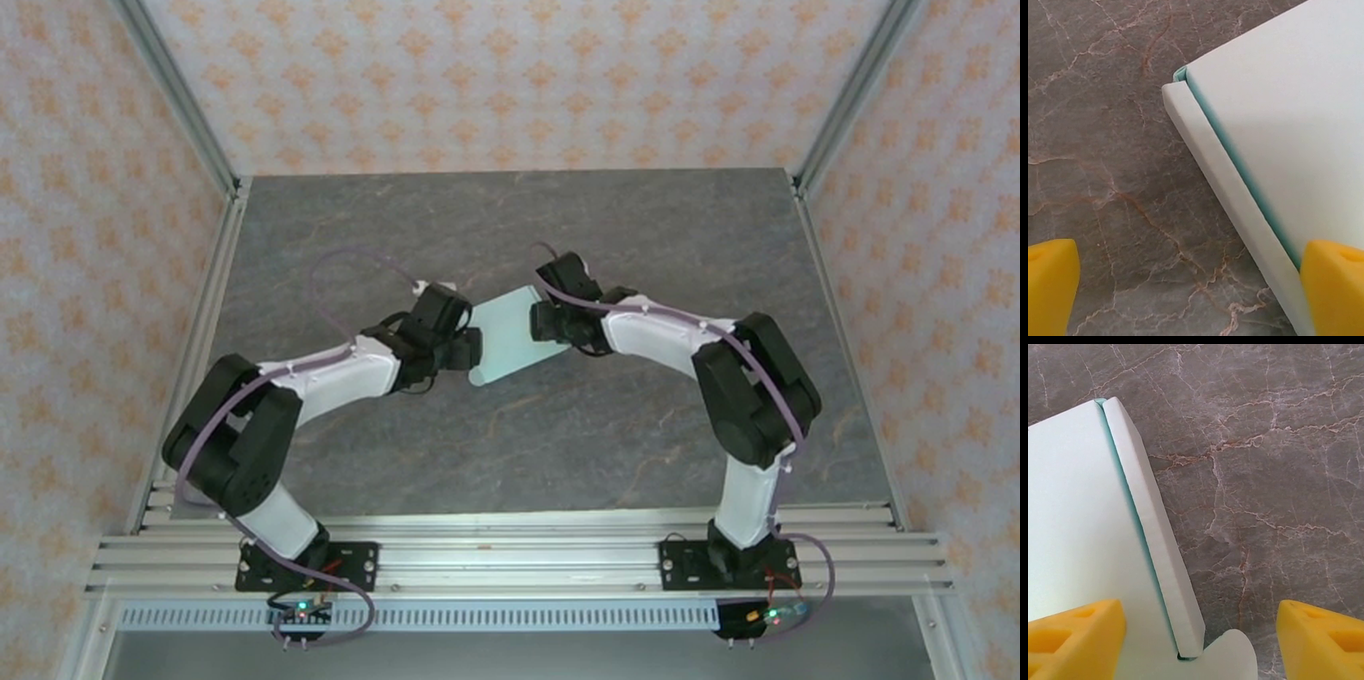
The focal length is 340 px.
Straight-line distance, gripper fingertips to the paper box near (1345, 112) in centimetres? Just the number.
6.6
